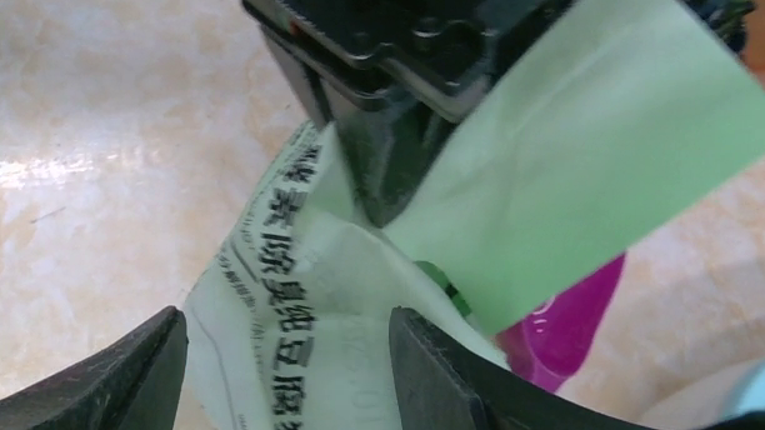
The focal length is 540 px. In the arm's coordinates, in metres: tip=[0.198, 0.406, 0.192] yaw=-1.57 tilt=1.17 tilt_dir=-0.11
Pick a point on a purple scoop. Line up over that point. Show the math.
Purple scoop: pixel (545, 343)
Going straight down, the gripper lands at: (290, 317)
Gap right in the picture ~ 0.195 m
Gap up in the picture ~ 0.012 m (measured parallel to the ground, though from here the point appears below the landing spot)
Picture right, in the arm's axes = (cos(yaw), sin(yaw)) = (cos(-1.57), sin(-1.57)) = (0.001, -1.000)
Picture up, in the arm's axes = (-sin(yaw), cos(yaw)) = (1.000, 0.001)
Move = gap right * picture right + gap up * picture up = 0.195 * (0.001, -1.000) + 0.012 * (1.000, 0.001) = (0.012, -0.195) m
Target = tip + move = (0.198, 0.406) + (0.012, -0.195) = (0.210, 0.211) m
Distance to move = sqrt(0.012**2 + (-0.195)**2) = 0.195 m
Lined up before moving (within 0.02 m)? 0.195 >= 0.02, so no
